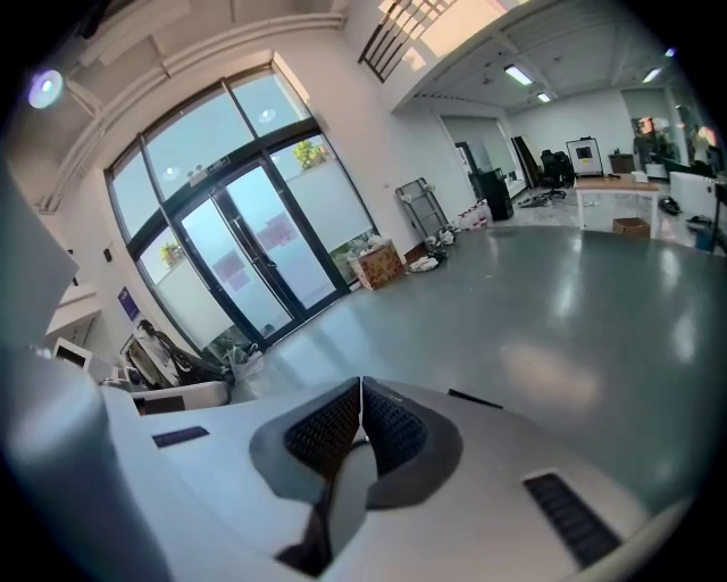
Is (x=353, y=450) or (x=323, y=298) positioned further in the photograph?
(x=323, y=298)

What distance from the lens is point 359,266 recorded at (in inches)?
87.48

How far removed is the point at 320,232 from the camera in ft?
7.765

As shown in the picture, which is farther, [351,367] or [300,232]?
[300,232]

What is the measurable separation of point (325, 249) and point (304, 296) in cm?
74.7

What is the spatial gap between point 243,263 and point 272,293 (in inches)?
22.83

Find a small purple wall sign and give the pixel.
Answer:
[125,301]

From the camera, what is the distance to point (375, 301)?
2015 millimetres

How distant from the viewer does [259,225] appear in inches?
79.90

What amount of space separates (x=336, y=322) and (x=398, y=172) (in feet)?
7.770

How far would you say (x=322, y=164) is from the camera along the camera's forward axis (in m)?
2.137

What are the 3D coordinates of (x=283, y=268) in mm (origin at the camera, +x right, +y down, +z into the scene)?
(-1127, -346, 2275)

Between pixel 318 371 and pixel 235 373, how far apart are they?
4.714 ft

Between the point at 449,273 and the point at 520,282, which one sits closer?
the point at 520,282

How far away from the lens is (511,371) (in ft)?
2.121

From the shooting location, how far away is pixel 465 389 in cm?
71.9

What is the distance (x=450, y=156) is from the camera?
2551mm

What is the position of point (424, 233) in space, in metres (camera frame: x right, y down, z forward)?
(0.934, -0.923, 2.489)
